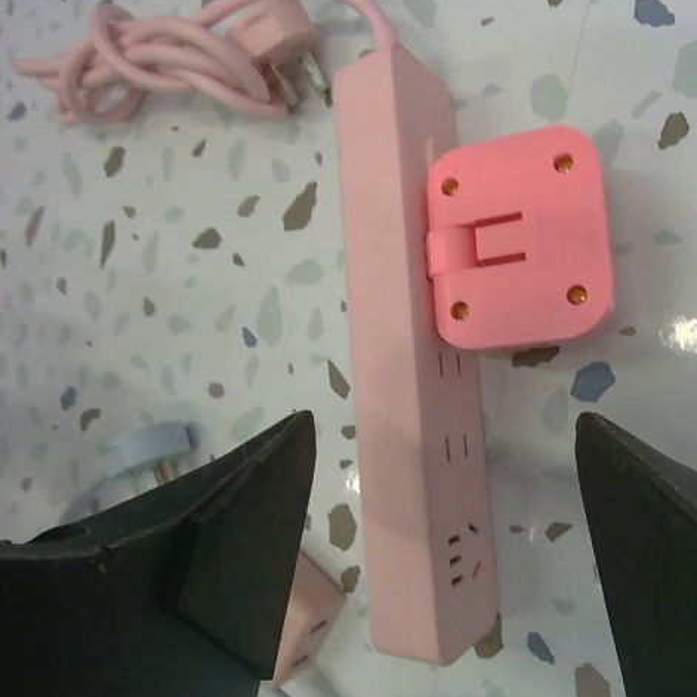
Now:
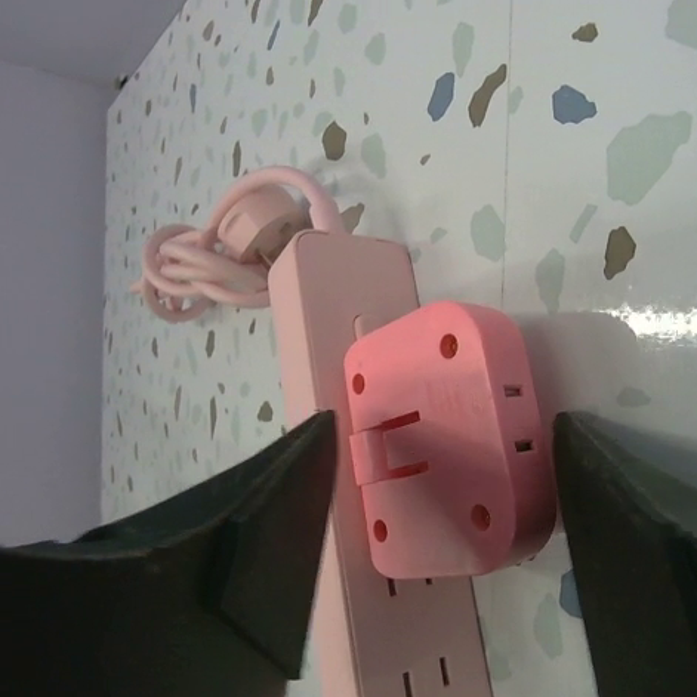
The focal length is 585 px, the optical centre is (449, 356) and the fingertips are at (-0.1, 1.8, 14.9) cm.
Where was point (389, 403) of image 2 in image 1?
[486, 204]
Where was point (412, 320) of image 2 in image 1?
[522, 137]
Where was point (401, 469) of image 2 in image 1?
[493, 259]
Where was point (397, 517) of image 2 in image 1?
[481, 297]
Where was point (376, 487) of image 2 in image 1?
[459, 274]
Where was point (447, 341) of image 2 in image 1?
[562, 158]
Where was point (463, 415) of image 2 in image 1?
[570, 218]
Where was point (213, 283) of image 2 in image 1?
[215, 78]
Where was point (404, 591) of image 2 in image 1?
[447, 375]
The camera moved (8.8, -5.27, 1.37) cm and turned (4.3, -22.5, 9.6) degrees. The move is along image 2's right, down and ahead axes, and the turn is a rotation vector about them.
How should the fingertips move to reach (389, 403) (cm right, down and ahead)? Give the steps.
Same point in image 1: (486, 204)
Lens distortion: small
Corrected for the turn = (486, 204) rotated by (-4.3, 22.5, -9.6) degrees = (706, 213)
Disparity in x = 706 − 389 = 317 px
Pixels from centre = 706 − 449 = 257 px
Depth = (focal length × move right − pixels from centre × move ahead) ÷ disparity = (585 × 8.8 − 257 × 1.37) ÷ 317 = (5148 − 352.09) ÷ 317 = 4795.91 ÷ 317 = 15.1 cm
Right of the camera = (x − centre x) × depth ÷ focal length = (389 − 449) × 15.1 ÷ 585 = -1.5 cm
Down from the camera = (y − centre y) × depth ÷ focal length = (403 − 356) × 15.1 ÷ 585 = 1.2 cm
From the fingertips = (right, down, depth) − fingertips = (-1.5, 1.2, 15.1) − (-0.1, 1.8, 14.9) = (-1.4, -0.6, 0.2) cm
Between the fingers? maybe
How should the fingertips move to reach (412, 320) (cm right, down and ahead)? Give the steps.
Same point in image 1: (522, 137)
Lens distortion: small
Corrected for the turn = (522, 137) rotated by (-4.3, 22.5, -9.6) degrees = (734, 132)
Disparity in x = 734 − 412 = 322 px
Pixels from centre = 734 − 449 = 285 px
Depth = (focal length × move right − pixels from centre × move ahead) ÷ disparity = (585 × 8.8 − 285 × 1.37) ÷ 322 = (5148 − 390.45) ÷ 322 = 4757.55 ÷ 322 = 14.8 cm
Right of the camera = (x − centre x) × depth ÷ focal length = (412 − 449) × 14.8 ÷ 585 = -0.9 cm
Down from the camera = (y − centre y) × depth ÷ focal length = (320 − 356) × 14.8 ÷ 585 = -0.9 cm
From the fingertips = (right, down, depth) − fingertips = (-0.9, -0.9, 14.8) − (-0.1, 1.8, 14.9) = (-0.8, -2.7, -0.1) cm
Between the fingers? no
